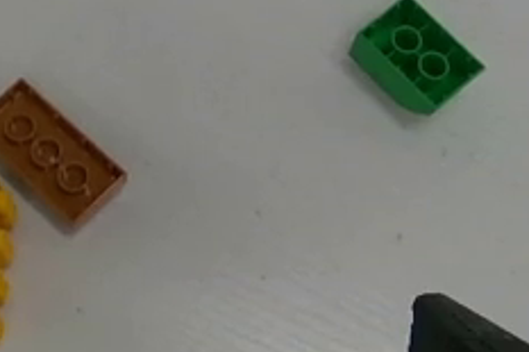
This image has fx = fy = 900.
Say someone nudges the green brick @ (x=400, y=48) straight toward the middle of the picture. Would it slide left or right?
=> left
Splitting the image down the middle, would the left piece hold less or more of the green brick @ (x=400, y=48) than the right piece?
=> less
